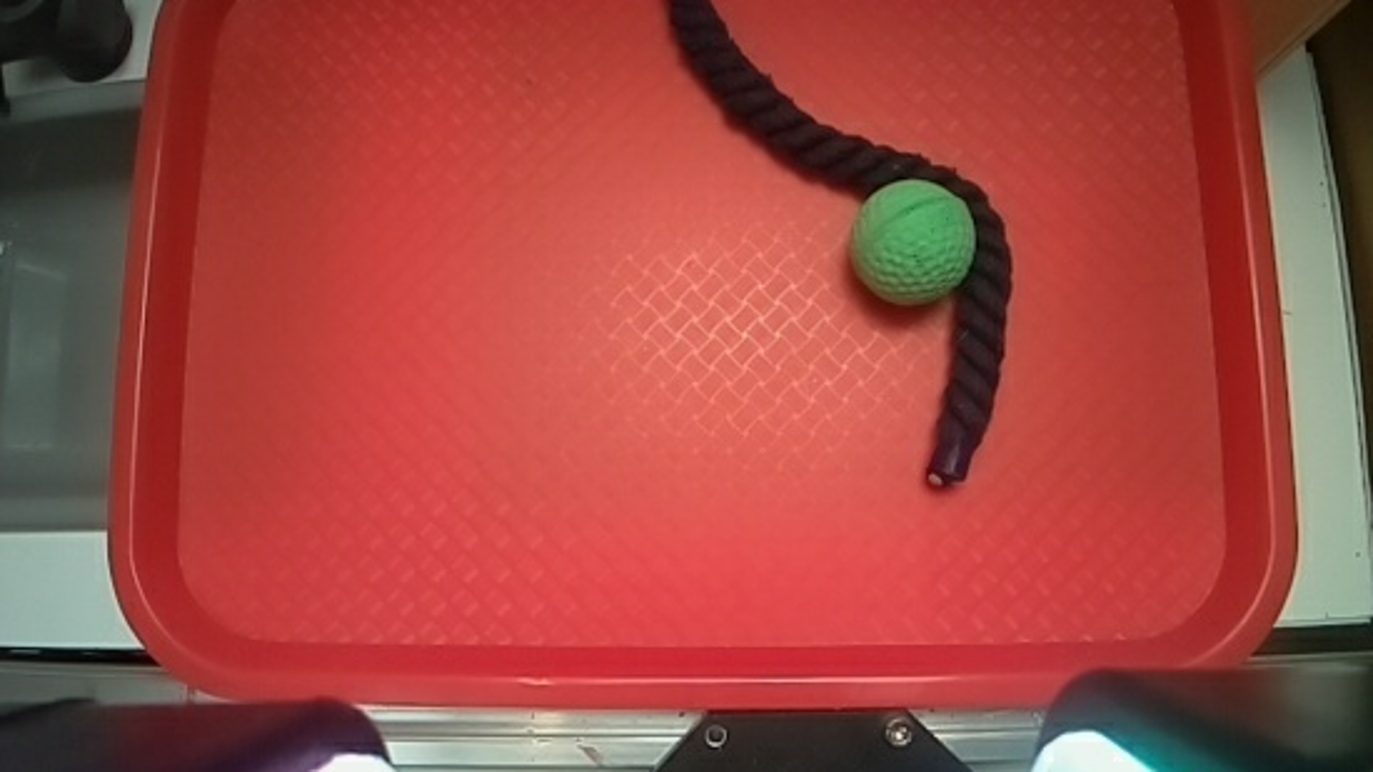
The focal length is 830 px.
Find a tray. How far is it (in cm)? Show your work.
Location: (438, 468)
Opposite edges: (126, 292), (1274, 292)
Size in pixels = 1274 - 126 = 1148 px
True size ≈ 41.3 cm
Depth = focal length * true size / size in pixels = 830 * 41.3 / 1148 = 29.9 cm
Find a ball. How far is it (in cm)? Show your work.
Location: (912, 243)
Opposite edges: (852, 243), (974, 243)
Size in pixels = 974 - 852 = 122 px
True size ≈ 4.0 cm
Depth = focal length * true size / size in pixels = 830 * 4.0 / 122 = 27.2 cm
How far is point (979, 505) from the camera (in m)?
0.288
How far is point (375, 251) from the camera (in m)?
0.303
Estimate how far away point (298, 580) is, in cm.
29.1
